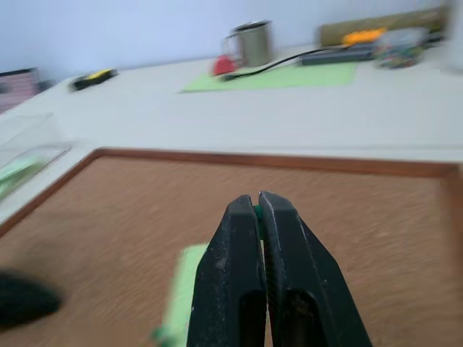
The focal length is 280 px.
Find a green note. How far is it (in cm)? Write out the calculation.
Position in the image: (259, 81)
Opposite edges: (195, 80), (354, 73)
Span in pixels = √((354 − 195)² + (80 − 73)²) = 159 px
Real span ≈ 28.2 cm
Distance = focal length × real span ÷ span in pixels = 280 × 28.2 ÷ 159 = 49.7 cm
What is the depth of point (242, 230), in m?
0.072
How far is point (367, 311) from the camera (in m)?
0.141
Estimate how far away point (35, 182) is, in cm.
35.0
